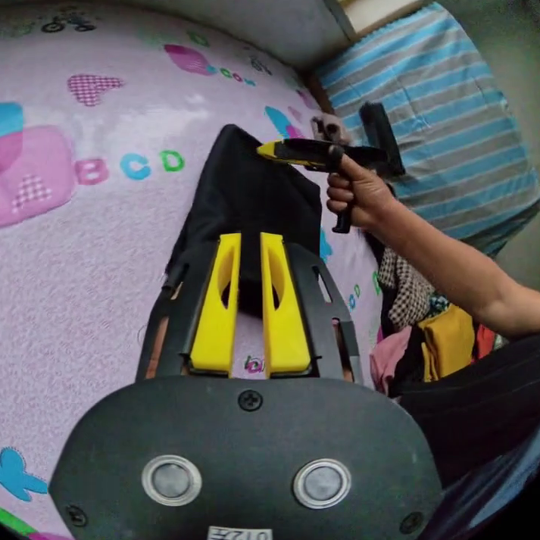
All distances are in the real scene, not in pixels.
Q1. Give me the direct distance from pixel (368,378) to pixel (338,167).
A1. 61.6 centimeters.

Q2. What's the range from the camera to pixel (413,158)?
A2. 78.4 centimeters.

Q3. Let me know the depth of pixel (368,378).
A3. 58.5 centimeters.

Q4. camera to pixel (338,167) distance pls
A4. 23.8 centimeters.

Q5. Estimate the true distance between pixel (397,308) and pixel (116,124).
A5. 91.4 centimeters.

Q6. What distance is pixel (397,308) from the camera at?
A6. 70.8 centimeters.

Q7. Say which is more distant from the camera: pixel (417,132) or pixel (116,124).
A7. Pixel (417,132).

